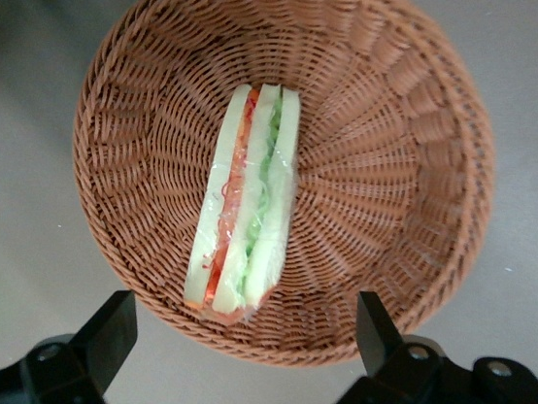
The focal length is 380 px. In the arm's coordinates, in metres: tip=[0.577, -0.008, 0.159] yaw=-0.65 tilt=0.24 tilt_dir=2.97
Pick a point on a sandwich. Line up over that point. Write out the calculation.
Sandwich: pixel (247, 200)
Going straight down, the gripper lands at: (280, 232)
Error right in the picture ≈ -0.021 m
Error up in the picture ≈ 0.018 m
Picture right, in the arm's axes = (cos(yaw), sin(yaw)) = (cos(-0.65), sin(-0.65)) = (0.796, -0.605)
Picture up, in the arm's axes = (-sin(yaw), cos(yaw)) = (0.605, 0.796)
Move = error right · picture right + error up · picture up = -0.021 · (0.796, -0.605) + 0.018 · (0.605, 0.796) = (-0.006, 0.027) m
New position = tip + move = (0.577, -0.008) + (-0.006, 0.027) = (0.571, 0.019) m
Distance to move = √((-0.006)² + 0.027²) = 0.028 m
Lined up to begin with (within 0.02 m)? 0.028 ≥ 0.02, so no
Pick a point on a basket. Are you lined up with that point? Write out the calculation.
Basket: pixel (406, 93)
Going straight down, the gripper lands at: (280, 232)
Error right in the picture ≈ 0.073 m
Error up in the picture ≈ 0.078 m
Picture right, in the arm's axes = (cos(yaw), sin(yaw)) = (cos(-0.65), sin(-0.65)) = (0.796, -0.605)
Picture up, in the arm's axes = (-sin(yaw), cos(yaw)) = (0.605, 0.796)
Move = error right · picture right + error up · picture up = 0.073 · (0.796, -0.605) + 0.078 · (0.605, 0.796) = (0.105, 0.018) m
New position = tip + move = (0.577, -0.008) + (0.105, 0.018) = (0.682, 0.010) m
Distance to move = √(0.105² + 0.018²) = 0.107 m
Lined up (within 0.02 m)? 0.107 ≥ 0.02, so no
